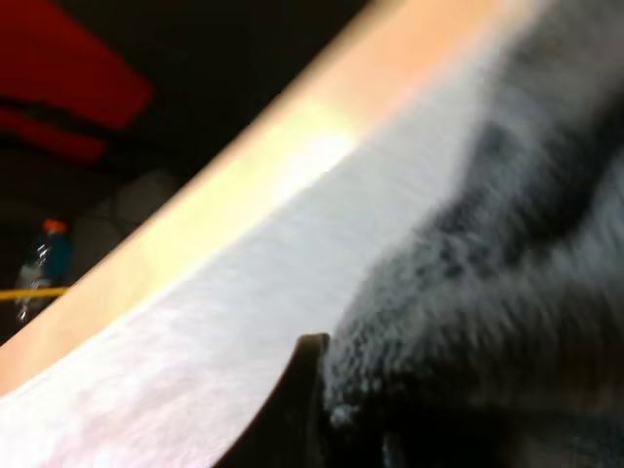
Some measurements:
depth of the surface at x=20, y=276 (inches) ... 46.0
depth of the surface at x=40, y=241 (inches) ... 45.8
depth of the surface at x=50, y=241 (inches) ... 45.8
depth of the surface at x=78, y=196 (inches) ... 46.0
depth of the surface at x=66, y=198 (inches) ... 45.6
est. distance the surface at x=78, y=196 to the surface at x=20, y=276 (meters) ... 0.192
